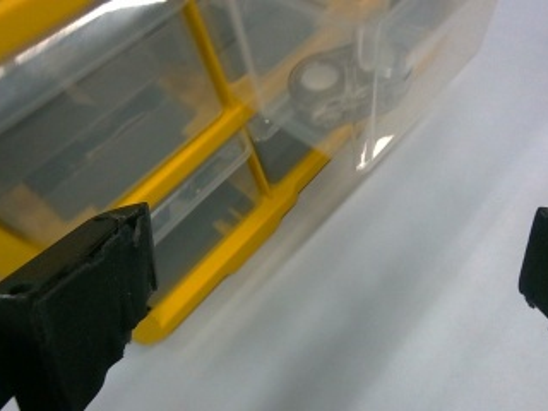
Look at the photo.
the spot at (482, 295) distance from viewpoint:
24.4 centimeters
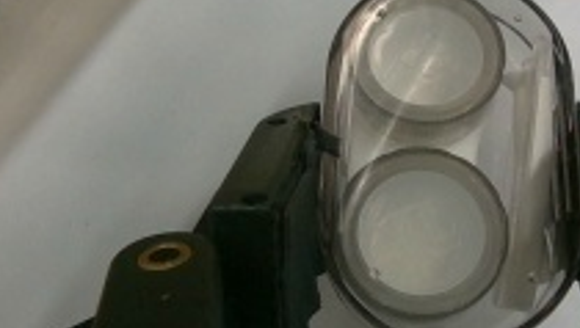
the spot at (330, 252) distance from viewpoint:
8.5 centimeters
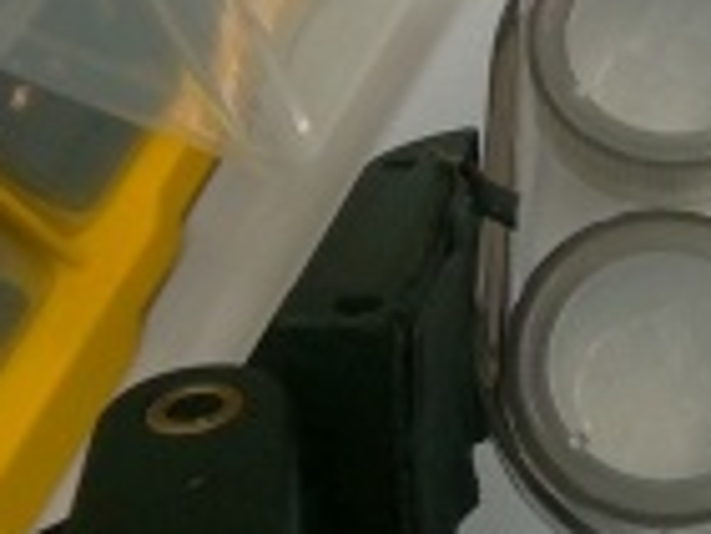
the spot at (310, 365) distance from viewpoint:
7.5 centimeters
